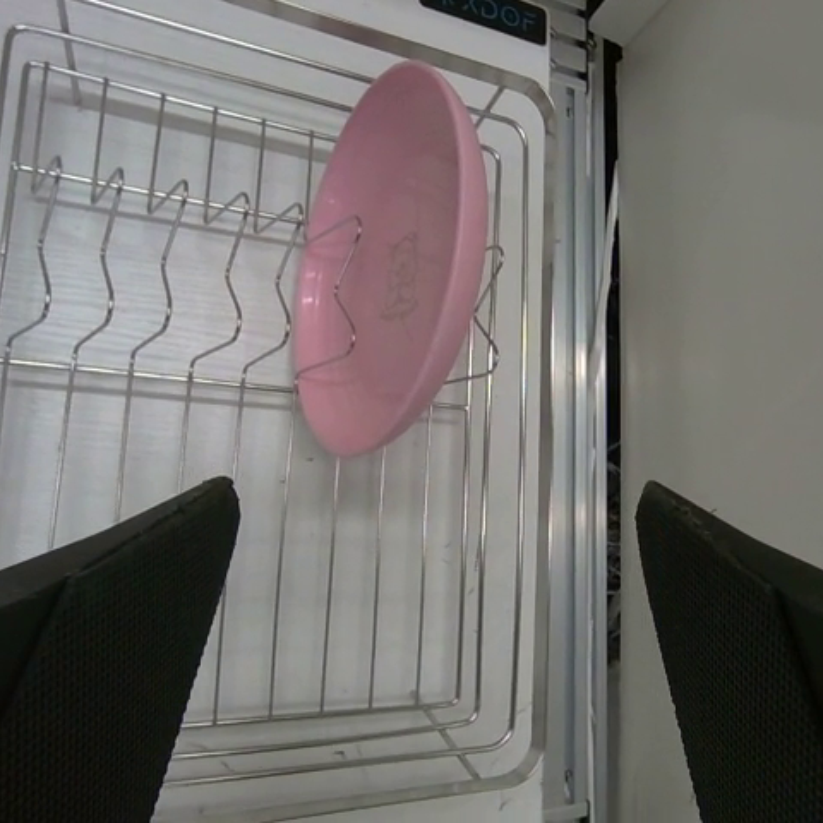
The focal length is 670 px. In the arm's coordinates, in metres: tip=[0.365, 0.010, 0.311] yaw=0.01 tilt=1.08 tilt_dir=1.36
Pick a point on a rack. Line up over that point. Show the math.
Rack: at (88, 367)
Going straight down, the gripper lands at: (270, 511)
Gap right in the picture ≈ -0.108 m
Gap up in the picture ≈ 0.080 m
Picture right, in the arm's axes = (cos(yaw), sin(yaw)) = (cos(0.01), sin(0.01)) = (1.000, 0.010)
Picture up, in the arm's axes = (-sin(yaw), cos(yaw)) = (-0.010, 1.000)
Move = gap right × picture right + gap up × picture up = -0.108 × (1.000, 0.010) + 0.080 × (-0.010, 1.000) = (-0.109, 0.079) m
Target = tip + move = (0.365, 0.010) + (-0.109, 0.079) = (0.256, 0.089) m
Distance to move = √((-0.109)² + 0.079²) = 0.135 m
Already lined up (within 0.02 m)? 0.135 ≥ 0.02, so no
